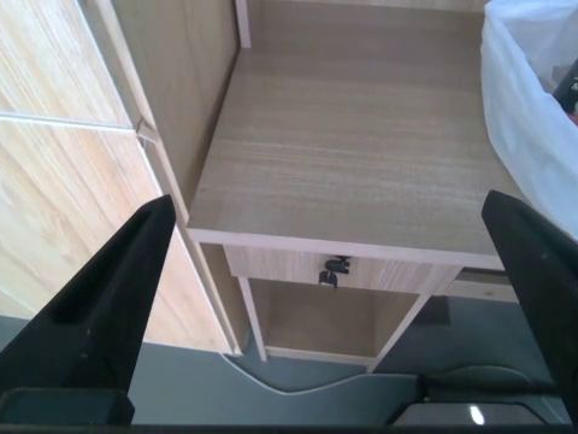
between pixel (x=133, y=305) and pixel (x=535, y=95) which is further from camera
pixel (x=535, y=95)
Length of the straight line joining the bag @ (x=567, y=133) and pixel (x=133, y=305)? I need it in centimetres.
around 41.8 cm
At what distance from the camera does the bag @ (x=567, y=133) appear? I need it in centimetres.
around 37.0 cm
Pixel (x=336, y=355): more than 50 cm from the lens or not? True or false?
true
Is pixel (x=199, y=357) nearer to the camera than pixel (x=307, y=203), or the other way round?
pixel (x=307, y=203)
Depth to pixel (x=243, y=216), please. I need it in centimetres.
around 43.1 cm
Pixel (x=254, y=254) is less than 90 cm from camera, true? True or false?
true
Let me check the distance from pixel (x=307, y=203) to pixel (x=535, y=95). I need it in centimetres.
around 25.3 cm
